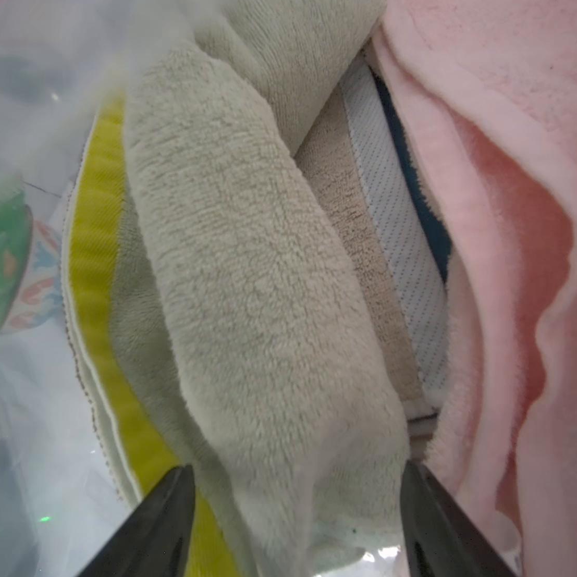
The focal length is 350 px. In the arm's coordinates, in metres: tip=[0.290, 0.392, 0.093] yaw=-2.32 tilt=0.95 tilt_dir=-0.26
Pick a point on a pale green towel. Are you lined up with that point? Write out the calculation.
Pale green towel: at (255, 295)
Where the gripper would land if lowered straight down: (304, 482)
Error right in the picture ≈ -0.006 m
Error up in the picture ≈ 0.046 m
Picture right, in the arm's axes = (cos(yaw), sin(yaw)) = (cos(-2.32), sin(-2.32)) = (-0.681, -0.732)
Picture up, in the arm's axes = (-sin(yaw), cos(yaw)) = (0.732, -0.681)
Move = error right × picture right + error up × picture up = -0.006 × (-0.681, -0.732) + 0.046 × (0.732, -0.681) = (0.038, -0.027) m
New position = tip + move = (0.290, 0.392) + (0.038, -0.027) = (0.328, 0.365) m
Length of the move = √(0.038² + (-0.027)²) = 0.047 m
Lined up (within 0.02 m)? 0.047 ≥ 0.02, so no
